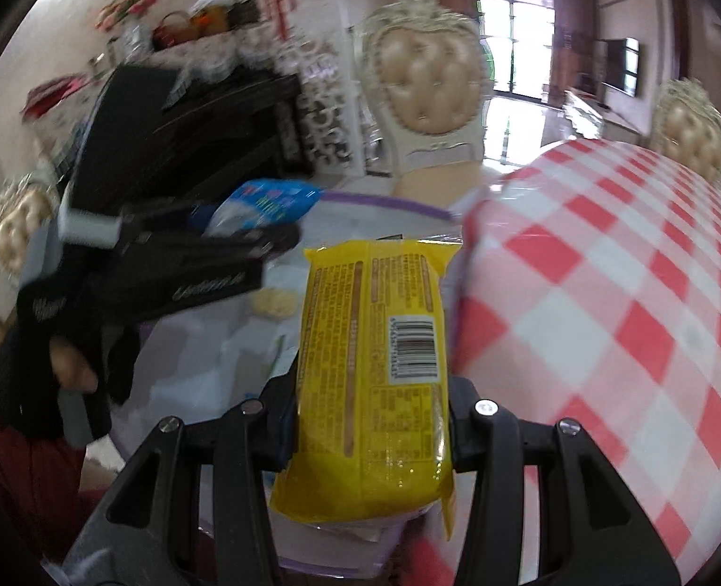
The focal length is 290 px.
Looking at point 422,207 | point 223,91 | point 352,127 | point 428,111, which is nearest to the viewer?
point 422,207

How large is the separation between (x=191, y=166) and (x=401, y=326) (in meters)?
1.594

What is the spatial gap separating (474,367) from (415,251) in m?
0.075

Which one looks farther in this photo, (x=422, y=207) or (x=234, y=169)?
(x=234, y=169)

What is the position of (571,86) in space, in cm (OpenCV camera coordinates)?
(327.9, -318.2, 273.0)

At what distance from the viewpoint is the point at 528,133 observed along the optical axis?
2.475m

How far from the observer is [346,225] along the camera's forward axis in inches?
12.52

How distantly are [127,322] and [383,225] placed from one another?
25.9 centimetres

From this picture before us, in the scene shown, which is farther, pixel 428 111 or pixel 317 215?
pixel 428 111

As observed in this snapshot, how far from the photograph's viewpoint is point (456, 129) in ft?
2.692

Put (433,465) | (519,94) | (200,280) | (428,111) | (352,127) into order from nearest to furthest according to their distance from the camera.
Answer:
(433,465)
(200,280)
(428,111)
(352,127)
(519,94)

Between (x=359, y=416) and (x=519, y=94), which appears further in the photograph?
(x=519, y=94)

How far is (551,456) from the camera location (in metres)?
0.059

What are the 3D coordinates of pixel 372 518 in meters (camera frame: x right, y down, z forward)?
(0.003, 0.068, 0.068)

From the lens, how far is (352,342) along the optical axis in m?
0.093

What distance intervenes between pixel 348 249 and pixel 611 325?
0.173m

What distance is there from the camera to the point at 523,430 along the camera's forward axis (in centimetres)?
6.8

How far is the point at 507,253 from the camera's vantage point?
0.622 feet

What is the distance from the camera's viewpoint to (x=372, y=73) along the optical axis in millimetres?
640

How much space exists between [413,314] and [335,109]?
183.2 centimetres

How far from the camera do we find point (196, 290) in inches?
4.03

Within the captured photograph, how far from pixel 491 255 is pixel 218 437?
194mm

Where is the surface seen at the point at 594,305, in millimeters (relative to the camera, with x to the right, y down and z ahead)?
(156, 10, 147)
